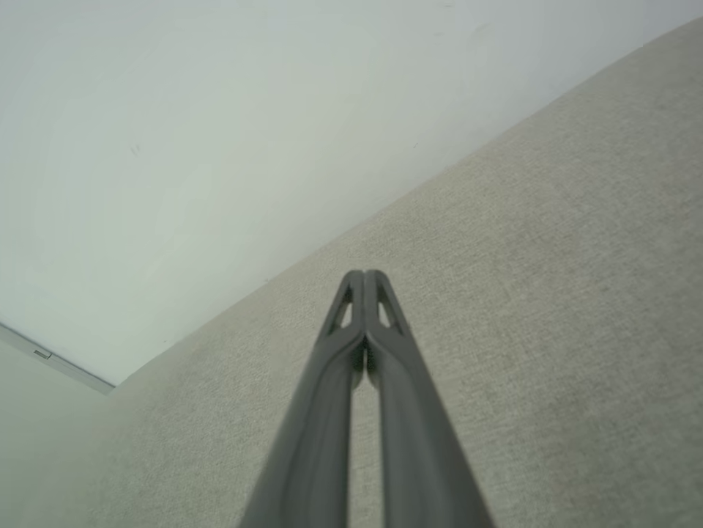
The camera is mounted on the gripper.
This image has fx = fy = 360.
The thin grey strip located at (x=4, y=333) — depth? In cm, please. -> 86.9 cm
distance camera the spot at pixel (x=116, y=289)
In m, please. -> 0.791 m
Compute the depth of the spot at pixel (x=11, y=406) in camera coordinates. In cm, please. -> 81.5 cm
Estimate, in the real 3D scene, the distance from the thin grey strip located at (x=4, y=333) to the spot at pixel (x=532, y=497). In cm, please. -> 118.1 cm
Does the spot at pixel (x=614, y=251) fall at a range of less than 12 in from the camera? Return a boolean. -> True
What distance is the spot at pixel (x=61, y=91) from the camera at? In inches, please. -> 21.9 in
